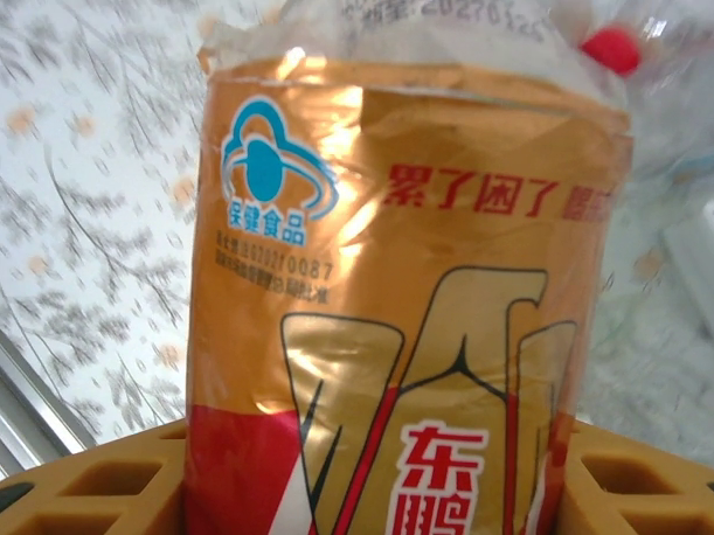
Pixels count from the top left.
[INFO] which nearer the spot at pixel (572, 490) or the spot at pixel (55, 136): The spot at pixel (572, 490).
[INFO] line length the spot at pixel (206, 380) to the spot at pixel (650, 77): 26.0 centimeters.
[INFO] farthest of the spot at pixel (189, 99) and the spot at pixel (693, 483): The spot at pixel (189, 99).
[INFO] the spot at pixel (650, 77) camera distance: 22.7 centimeters.
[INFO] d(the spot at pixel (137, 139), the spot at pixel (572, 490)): 29.5 centimeters.
